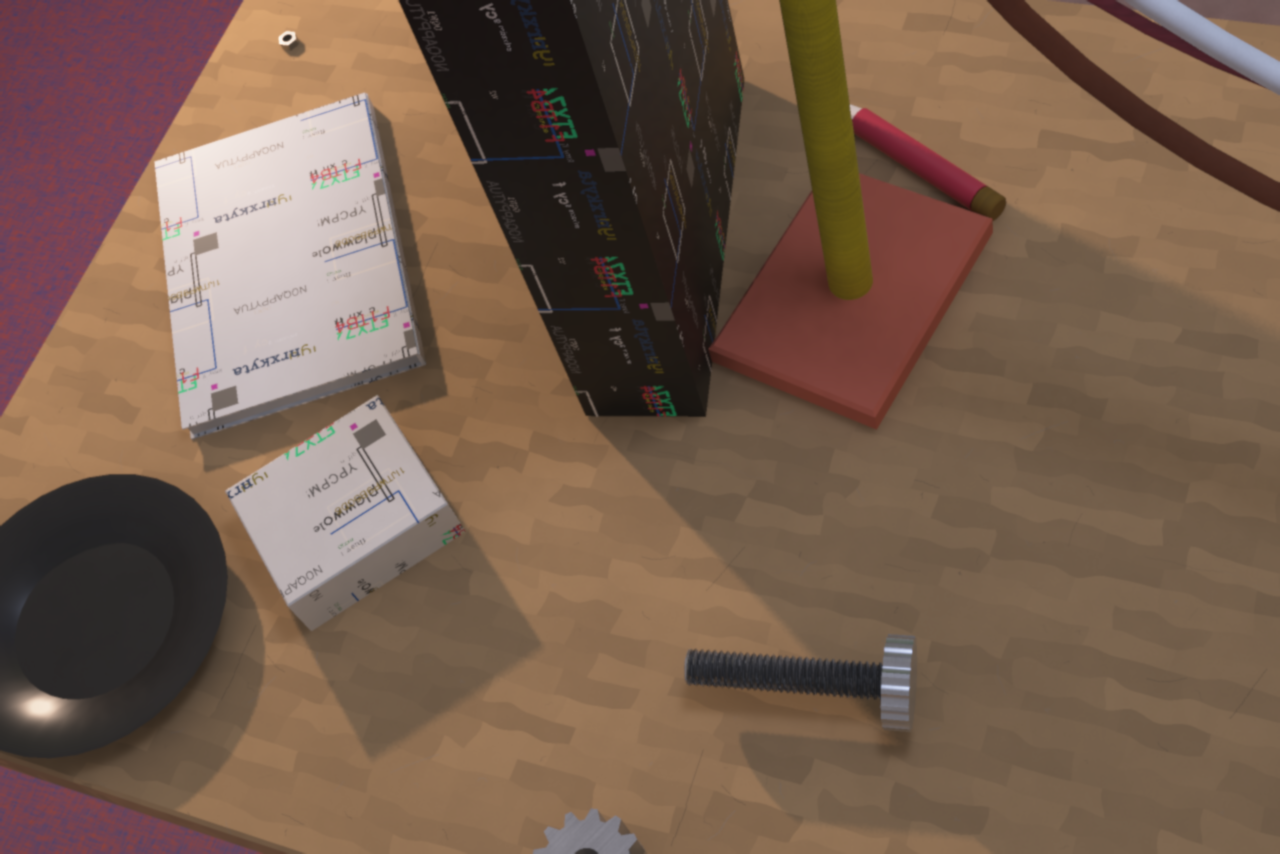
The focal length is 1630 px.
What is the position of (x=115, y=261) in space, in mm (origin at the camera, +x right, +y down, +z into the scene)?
(-284, -90, 882)

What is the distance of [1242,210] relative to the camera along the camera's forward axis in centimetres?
75.8

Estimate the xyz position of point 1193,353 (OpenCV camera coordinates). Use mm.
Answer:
(247, -33, 726)

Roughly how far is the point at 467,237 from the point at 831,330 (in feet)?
0.677

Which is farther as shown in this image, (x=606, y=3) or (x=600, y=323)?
(x=600, y=323)

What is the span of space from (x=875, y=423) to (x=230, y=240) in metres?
0.359

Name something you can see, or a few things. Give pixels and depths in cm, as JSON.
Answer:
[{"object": "bolt", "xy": [819, 676], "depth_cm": 65.8}, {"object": "plate", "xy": [103, 610], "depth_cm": 76.8}]

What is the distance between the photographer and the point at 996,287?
0.763 meters

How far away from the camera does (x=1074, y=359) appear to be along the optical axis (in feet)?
2.415

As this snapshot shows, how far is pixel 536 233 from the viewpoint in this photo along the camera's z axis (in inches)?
25.41

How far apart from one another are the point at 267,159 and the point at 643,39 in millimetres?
324

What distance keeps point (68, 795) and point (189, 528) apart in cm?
93.8

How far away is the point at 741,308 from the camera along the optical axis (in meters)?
0.768

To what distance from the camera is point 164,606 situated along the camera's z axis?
76.2 centimetres

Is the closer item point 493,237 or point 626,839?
point 626,839

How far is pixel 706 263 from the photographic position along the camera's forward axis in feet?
2.484

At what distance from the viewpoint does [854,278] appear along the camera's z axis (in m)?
0.744

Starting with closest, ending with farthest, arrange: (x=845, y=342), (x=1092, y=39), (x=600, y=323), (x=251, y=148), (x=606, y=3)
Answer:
(x=606, y=3) → (x=600, y=323) → (x=845, y=342) → (x=1092, y=39) → (x=251, y=148)
